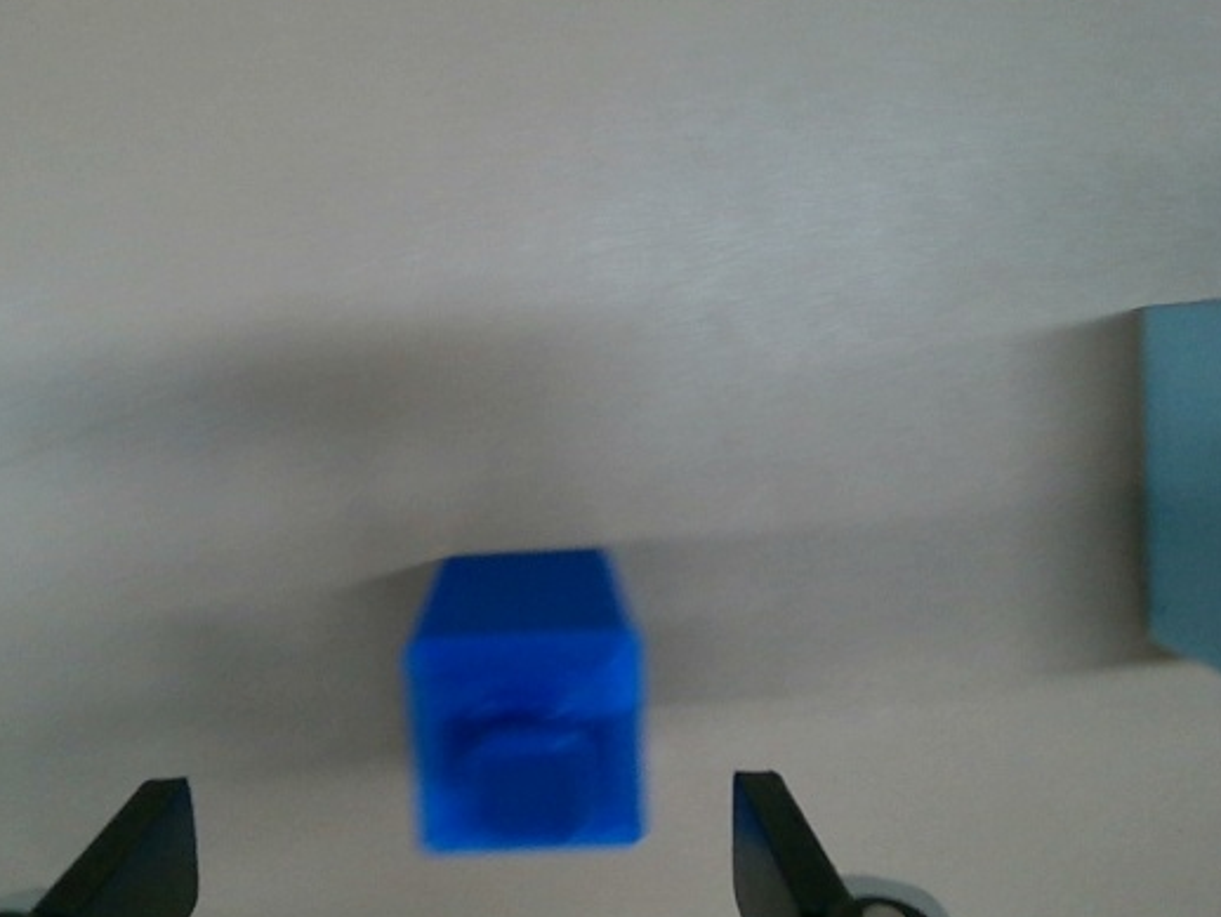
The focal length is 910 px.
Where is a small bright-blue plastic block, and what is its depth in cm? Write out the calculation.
Location: (526, 656)
Endpoints: (410, 707), (641, 695)
Size in the image = sqrt((641 - 410)**2 + (707 - 695)**2) = 231 px
True size ~ 4.6 cm
Distance = focal length * true size / size in the image = 910 * 4.6 / 231 = 18.1 cm
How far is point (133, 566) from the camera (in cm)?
24.7
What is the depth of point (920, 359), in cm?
23.7
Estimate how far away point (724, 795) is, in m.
0.26
